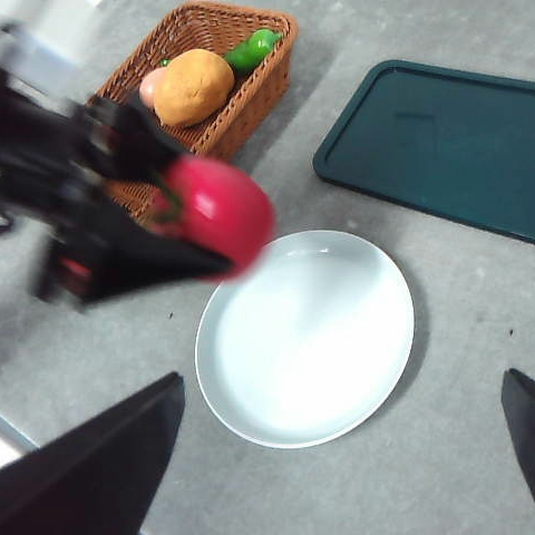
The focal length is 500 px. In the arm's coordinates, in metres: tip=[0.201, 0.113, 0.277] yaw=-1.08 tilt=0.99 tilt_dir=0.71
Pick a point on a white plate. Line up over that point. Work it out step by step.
White plate: at (303, 342)
Spot straight below the gripper: (465, 520)
Gap right in the image ≈ -0.112 m
Gap up in the image ≈ 0.132 m
Image right, in the arm's axes = (cos(yaw), sin(yaw)) = (cos(-1.08), sin(-1.08)) = (0.471, -0.882)
Image up, in the arm's axes = (-sin(yaw), cos(yaw)) = (0.882, 0.471)
Move = gap right × image right + gap up × image up = -0.112 × (0.471, -0.882) + 0.132 × (0.882, 0.471) = (0.064, 0.161) m
Target = tip + move = (0.201, 0.113) + (0.064, 0.161) = (0.265, 0.274) m
Distance to move = √(0.064² + 0.161²) = 0.173 m
Lined up already (within 0.02 m)? 0.173 ≥ 0.02, so no
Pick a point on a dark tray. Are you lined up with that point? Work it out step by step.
Dark tray: at (516, 158)
Spot straight below the gripper: (465, 520)
Gap right in the image ≈ 0.083 m
Gap up in the image ≈ 0.280 m
Image right, in the arm's axes = (cos(yaw), sin(yaw)) = (cos(-1.08), sin(-1.08)) = (0.471, -0.882)
Image up, in the arm's axes = (-sin(yaw), cos(yaw)) = (0.882, 0.471)
Move = gap right × image right + gap up × image up = 0.083 × (0.471, -0.882) + 0.280 × (0.882, 0.471) = (0.286, 0.059) m
Target = tip + move = (0.201, 0.113) + (0.286, 0.059) = (0.487, 0.172) m
Distance to move = √(0.286² + 0.059²) = 0.292 m
Lined up (within 0.02 m)? 0.292 ≥ 0.02, so no
